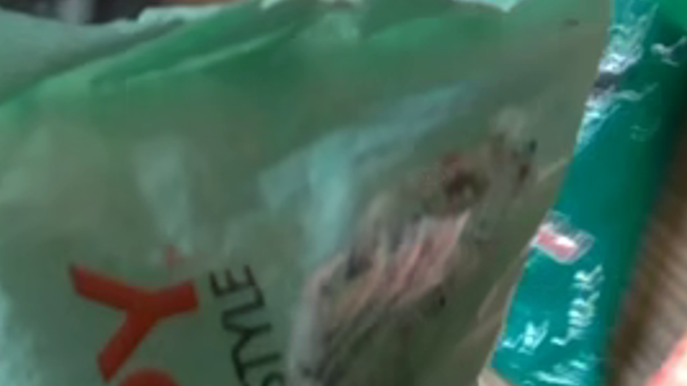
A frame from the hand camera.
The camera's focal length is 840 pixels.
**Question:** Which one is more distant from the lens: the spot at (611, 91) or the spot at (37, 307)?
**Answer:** spot at (611, 91)

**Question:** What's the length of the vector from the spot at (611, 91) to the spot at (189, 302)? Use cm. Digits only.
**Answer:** 17.6

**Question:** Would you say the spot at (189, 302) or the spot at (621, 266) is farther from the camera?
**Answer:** spot at (621, 266)

